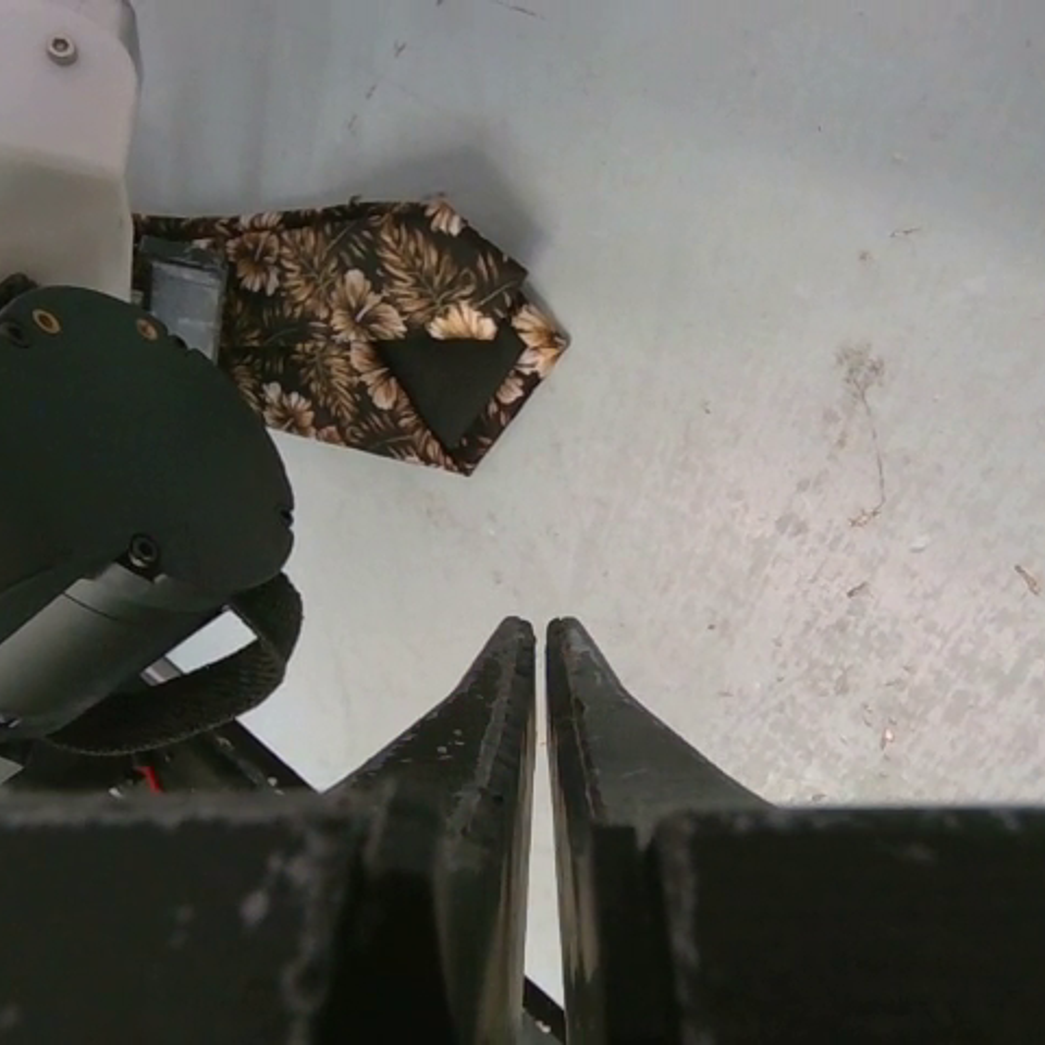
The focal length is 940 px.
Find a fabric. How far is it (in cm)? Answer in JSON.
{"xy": [369, 284], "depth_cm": 25.3}
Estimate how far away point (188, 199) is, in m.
0.314
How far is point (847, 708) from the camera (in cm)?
23.3
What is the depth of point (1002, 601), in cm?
20.1
